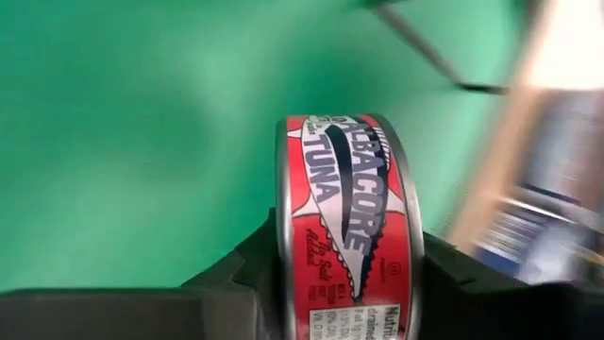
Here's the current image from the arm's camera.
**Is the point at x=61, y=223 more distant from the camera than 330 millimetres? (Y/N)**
N

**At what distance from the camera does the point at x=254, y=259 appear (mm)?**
about 70 millimetres

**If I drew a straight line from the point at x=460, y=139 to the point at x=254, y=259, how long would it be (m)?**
about 0.440 metres

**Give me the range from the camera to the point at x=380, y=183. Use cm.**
about 7.5 centimetres

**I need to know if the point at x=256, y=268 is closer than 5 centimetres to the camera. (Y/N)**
N

